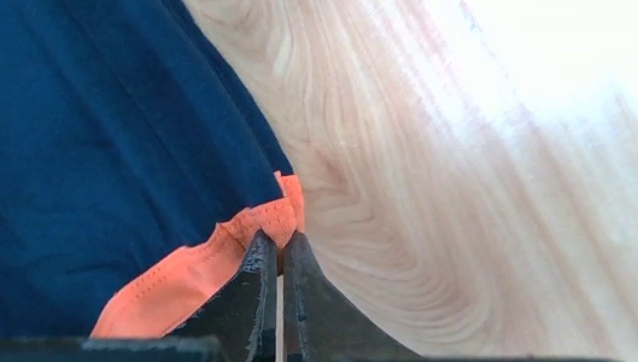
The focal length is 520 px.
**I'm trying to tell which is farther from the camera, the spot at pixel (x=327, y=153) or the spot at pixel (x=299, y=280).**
The spot at pixel (x=327, y=153) is further.

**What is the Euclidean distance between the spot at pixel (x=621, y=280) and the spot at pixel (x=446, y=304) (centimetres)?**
Close to 5.0 cm.

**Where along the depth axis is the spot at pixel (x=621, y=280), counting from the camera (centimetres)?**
Roughly 15.6 cm.

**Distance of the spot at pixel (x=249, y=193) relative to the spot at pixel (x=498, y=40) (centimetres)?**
Close to 8.0 cm.

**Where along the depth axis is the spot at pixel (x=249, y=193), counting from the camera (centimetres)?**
Depth: 15.2 cm.

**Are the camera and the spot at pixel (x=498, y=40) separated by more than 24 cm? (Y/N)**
N.

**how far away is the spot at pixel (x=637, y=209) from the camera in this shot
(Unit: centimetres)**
Depth: 14.9 cm.

